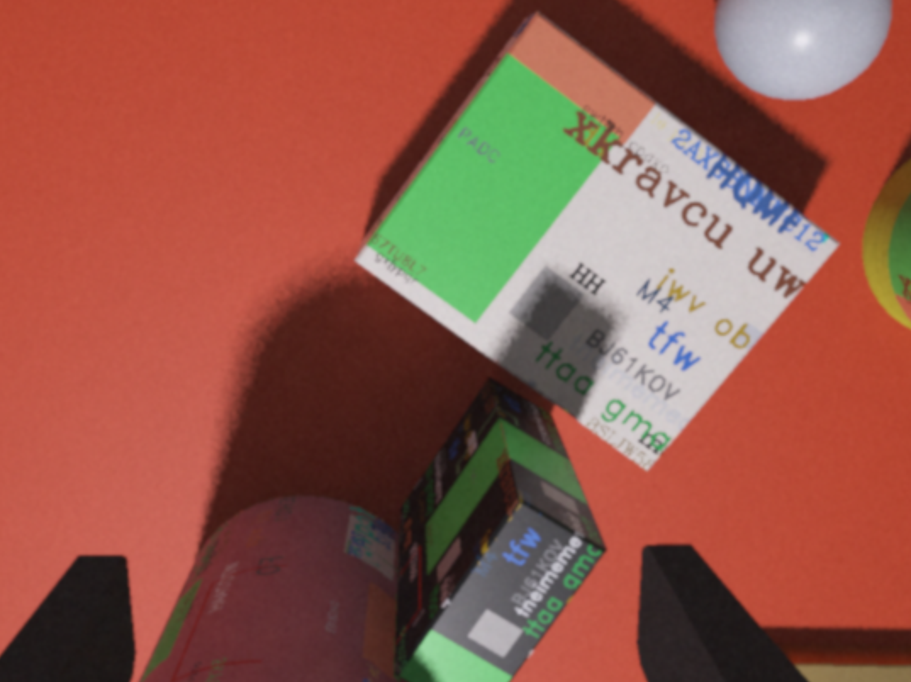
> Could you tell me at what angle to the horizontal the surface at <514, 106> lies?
0 degrees
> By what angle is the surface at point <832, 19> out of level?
7 degrees
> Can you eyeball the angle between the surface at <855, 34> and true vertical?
66 degrees
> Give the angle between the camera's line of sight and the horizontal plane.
75 degrees
